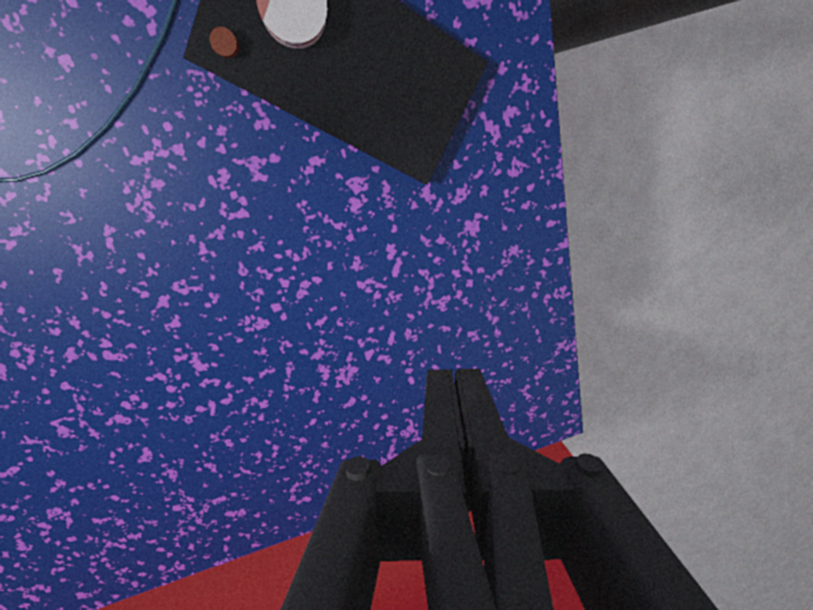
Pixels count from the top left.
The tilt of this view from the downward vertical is 26 deg.
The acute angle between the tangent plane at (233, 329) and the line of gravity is 90 deg.
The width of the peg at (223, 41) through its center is 0.6 in.
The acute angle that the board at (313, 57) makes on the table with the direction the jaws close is 29 deg.
